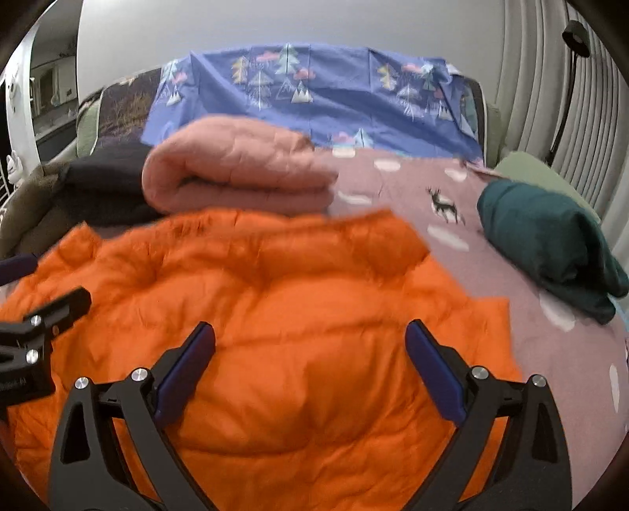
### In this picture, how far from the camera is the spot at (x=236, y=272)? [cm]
14.9 centimetres

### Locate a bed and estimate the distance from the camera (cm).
(x=488, y=275), 21.6 centimetres

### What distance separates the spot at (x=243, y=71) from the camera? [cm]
74.4 centimetres

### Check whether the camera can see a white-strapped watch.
Nope

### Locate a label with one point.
I can't see the label here.

